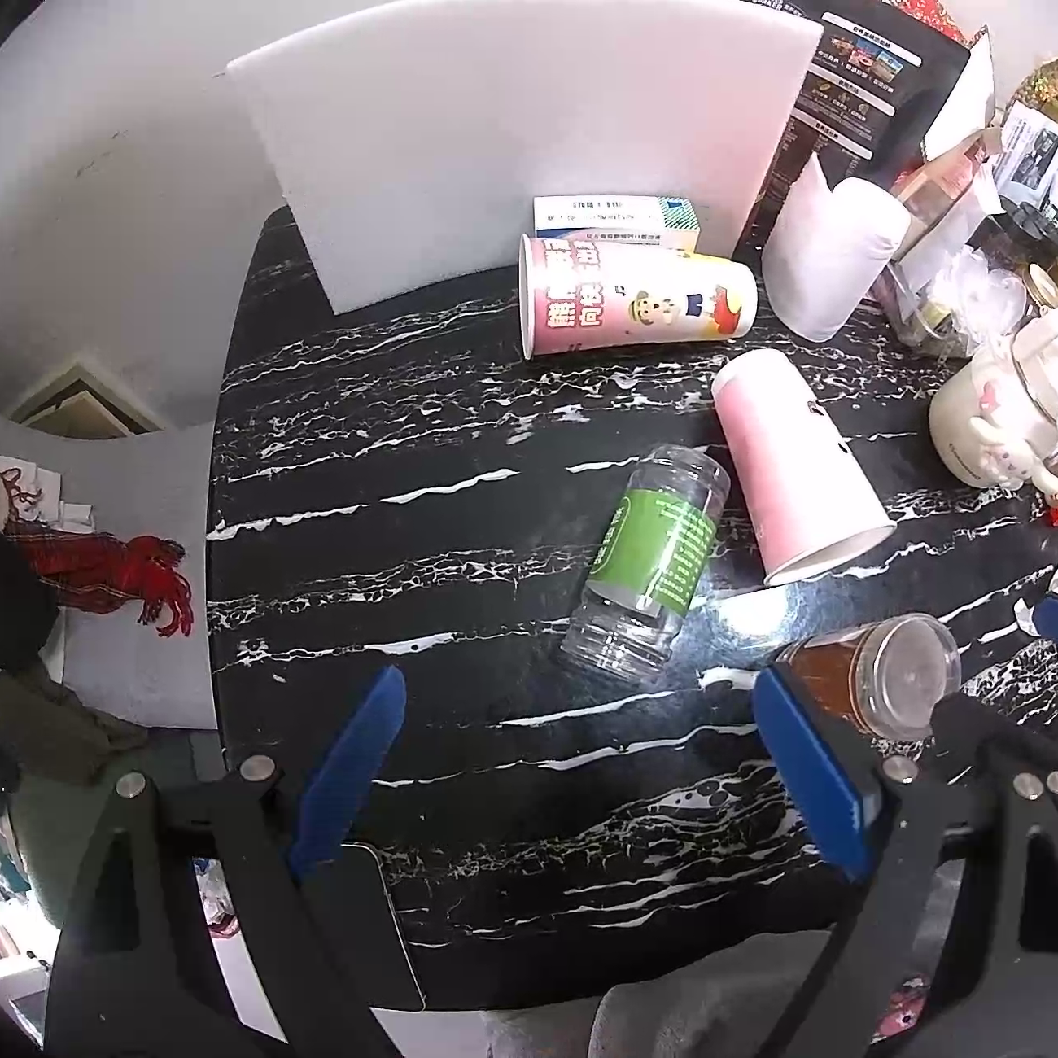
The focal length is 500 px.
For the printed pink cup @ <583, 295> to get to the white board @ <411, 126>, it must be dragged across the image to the left.
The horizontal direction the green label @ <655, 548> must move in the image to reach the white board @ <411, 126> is left.
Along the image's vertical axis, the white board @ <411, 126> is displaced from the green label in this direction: up.
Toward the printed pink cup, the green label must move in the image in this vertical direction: up.
